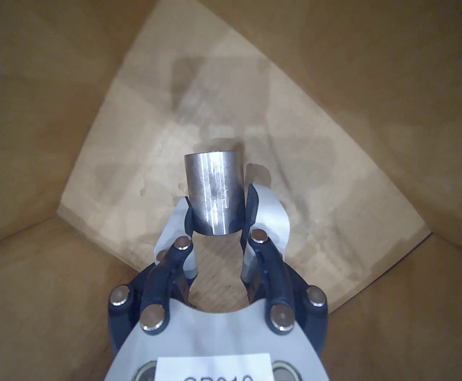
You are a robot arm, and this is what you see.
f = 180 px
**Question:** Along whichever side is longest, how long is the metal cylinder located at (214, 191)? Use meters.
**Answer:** 0.049 m

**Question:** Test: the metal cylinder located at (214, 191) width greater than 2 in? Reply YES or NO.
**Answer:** NO

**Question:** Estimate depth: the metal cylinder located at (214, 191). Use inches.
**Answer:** 3.9 in

